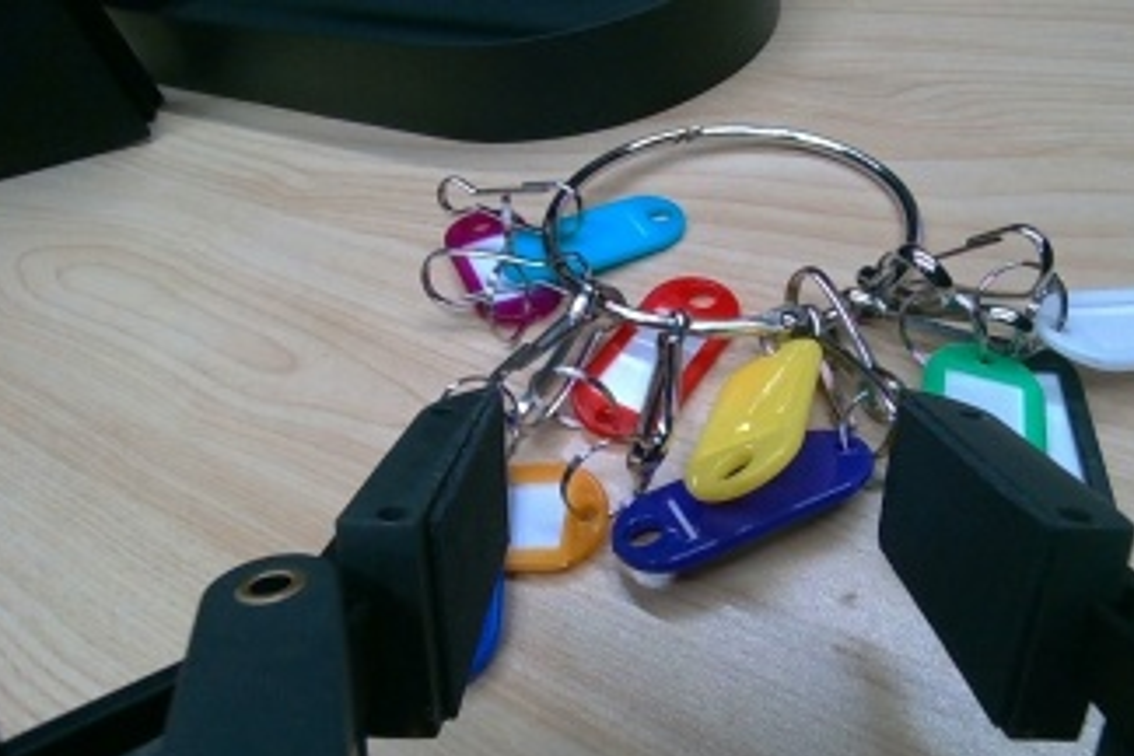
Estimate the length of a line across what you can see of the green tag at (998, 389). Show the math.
Real size ≈ 2.2 cm
Endpoints: (931, 354), (1046, 414)
Apparent size = sqrt((1046 - 931)^2 + (414 - 354)^2) = 130 px
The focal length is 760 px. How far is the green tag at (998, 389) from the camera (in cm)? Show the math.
Depth = focal length * real size / apparent size = 760 * 2.2 / 130 = 12.9 cm
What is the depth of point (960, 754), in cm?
10.7
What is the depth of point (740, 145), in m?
0.213
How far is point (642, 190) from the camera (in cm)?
20.5
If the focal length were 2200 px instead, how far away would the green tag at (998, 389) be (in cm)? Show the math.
Depth = focal length * real size / apparent size = 2200 * 2.2 / 130 = 37.2 cm
